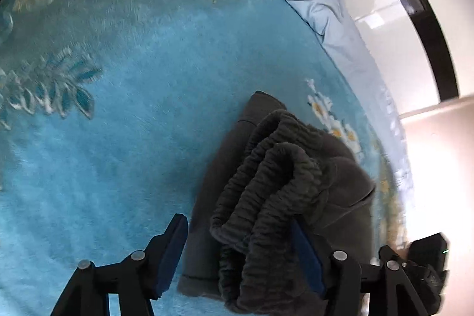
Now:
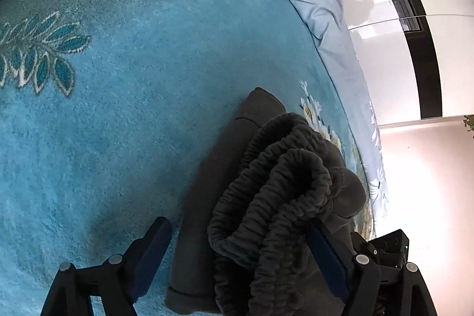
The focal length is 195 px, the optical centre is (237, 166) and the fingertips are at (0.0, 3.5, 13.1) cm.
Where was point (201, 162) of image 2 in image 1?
[208, 163]
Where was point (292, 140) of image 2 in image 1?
[279, 134]
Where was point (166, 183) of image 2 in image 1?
[177, 183]
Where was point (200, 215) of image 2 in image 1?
[207, 209]
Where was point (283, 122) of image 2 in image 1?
[274, 120]
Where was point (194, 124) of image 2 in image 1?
[199, 131]
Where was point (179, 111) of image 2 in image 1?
[185, 121]
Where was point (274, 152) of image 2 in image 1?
[264, 148]
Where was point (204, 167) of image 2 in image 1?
[210, 167]
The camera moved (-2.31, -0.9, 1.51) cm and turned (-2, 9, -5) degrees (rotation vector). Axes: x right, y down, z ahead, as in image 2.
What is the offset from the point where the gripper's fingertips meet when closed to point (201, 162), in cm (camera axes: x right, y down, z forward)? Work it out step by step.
Match in image 1: (208, 163)
Lens distortion: small
With the camera's turn undone = (208, 163) rotated by (2, -9, 5) degrees = (176, 152)
Disparity in x = 176 − 201 = -25 px
Pixels from centre = 176 − 237 = -61 px
Depth = (focal length × move right − pixels from centre × move ahead) / disparity = (195 × (-2.31) − (-61) × 1.51) / (-25) = (-450.45 − (-92.11)) / (-25) = -358.34 / (-25) = 14.3 cm
Right of the camera = (x − centre x) × depth / focal length = (201 − 237) × 14.3 / 195 = -2.6 cm
Down from the camera = (y − centre y) × depth / focal length = (162 − 166) × 14.3 / 195 = -0.3 cm
From the fingertips = (right, down, depth) − fingertips = (-2.6, -0.3, 14.3) − (0.0, 3.5, 13.1) = (-2.6, -3.8, 1.2) cm
If I closed now, would that point be between the fingertips? no
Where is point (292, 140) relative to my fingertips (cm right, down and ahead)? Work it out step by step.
Match in image 1: (279, 134)
Lens distortion: small
With the camera's turn undone = (279, 134) rotated by (2, -9, 5) degrees = (251, 130)
Disparity in x = 251 − 292 = -41 px
Pixels from centre = 251 − 237 = 14 px
Depth = (focal length × move right − pixels from centre × move ahead) / disparity = (195 × (-2.31) − 14 × 1.51) / (-41) = (-450.45 − 21.14) / (-41) = -471.59 / (-41) = 11.5 cm
Right of the camera ≈ 3.4 cm
Down from the camera ≈ -1.6 cm
From the fingertips = (right, down, depth) − fingertips = (3.4, -1.6, 11.5) − (0.0, 3.5, 13.1) = (3.4, -5.1, -1.6) cm
If I closed now, would that point be between the fingertips? no
